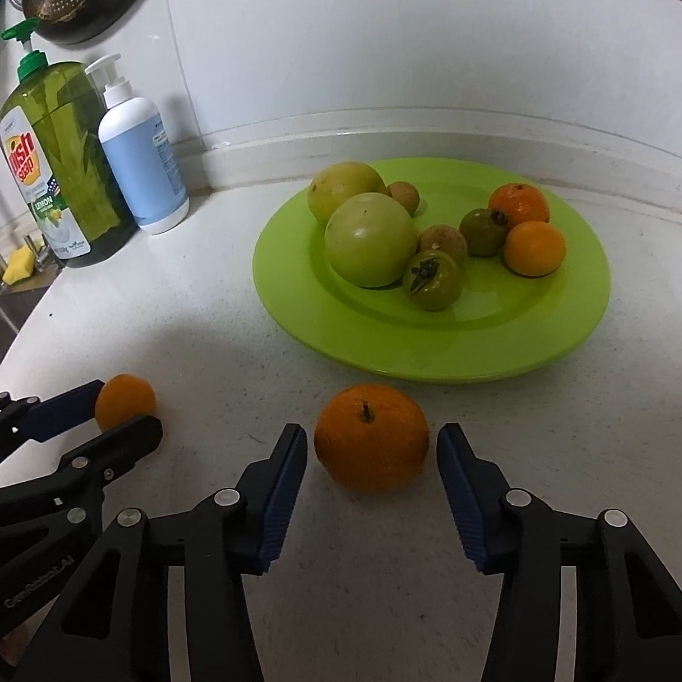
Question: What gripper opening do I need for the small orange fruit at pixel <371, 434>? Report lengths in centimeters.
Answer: 3.9 centimeters

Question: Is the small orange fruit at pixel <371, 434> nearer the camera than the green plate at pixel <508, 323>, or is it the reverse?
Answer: The small orange fruit

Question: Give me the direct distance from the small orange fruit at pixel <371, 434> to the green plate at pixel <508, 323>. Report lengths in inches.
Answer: 3.6 inches

